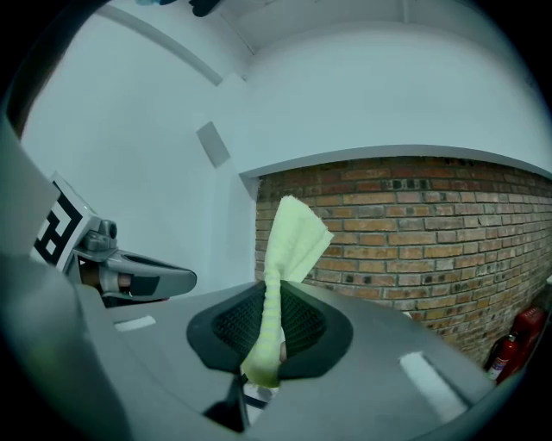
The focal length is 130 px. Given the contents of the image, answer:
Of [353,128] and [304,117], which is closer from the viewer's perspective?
[353,128]

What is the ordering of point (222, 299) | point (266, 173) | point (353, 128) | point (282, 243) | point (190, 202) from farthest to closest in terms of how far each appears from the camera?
1. point (266, 173)
2. point (190, 202)
3. point (353, 128)
4. point (282, 243)
5. point (222, 299)

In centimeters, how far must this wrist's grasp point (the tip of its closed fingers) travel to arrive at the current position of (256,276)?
68.0

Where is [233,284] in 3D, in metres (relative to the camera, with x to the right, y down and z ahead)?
(-0.209, 0.332, 0.601)

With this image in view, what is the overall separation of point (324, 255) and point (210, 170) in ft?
2.434

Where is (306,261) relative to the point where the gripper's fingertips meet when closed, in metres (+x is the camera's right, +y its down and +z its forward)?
(0.038, -0.013, 0.012)

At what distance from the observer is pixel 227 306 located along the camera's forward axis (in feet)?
0.203

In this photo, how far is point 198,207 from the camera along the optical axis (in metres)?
0.606

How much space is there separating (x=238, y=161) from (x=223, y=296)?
2.327 ft

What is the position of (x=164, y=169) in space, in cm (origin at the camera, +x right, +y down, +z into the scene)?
(-49.9, -22.8, 46.1)

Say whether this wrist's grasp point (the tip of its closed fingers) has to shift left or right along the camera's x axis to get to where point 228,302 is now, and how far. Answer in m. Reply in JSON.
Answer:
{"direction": "left", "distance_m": 0.020}

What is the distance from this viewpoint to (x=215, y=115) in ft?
1.765

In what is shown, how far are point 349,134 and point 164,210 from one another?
0.824 meters

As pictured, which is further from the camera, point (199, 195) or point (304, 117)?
point (199, 195)

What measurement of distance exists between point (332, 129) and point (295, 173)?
0.286 metres

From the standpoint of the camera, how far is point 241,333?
0.066 m

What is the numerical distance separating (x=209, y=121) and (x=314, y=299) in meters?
0.777

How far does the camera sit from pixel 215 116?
1.753ft

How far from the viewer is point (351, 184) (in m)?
0.530

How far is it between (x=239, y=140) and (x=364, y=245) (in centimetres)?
82.6

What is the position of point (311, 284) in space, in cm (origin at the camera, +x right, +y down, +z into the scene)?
(17.7, 31.0, 56.5)

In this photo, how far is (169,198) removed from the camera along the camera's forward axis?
1.588 ft

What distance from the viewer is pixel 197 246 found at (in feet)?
1.916

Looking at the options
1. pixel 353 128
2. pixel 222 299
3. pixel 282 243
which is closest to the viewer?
pixel 222 299

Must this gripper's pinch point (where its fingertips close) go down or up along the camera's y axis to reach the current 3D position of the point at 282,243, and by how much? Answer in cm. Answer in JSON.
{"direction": "up", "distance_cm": 3.2}

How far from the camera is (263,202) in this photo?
747 mm

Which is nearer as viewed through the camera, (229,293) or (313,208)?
(229,293)
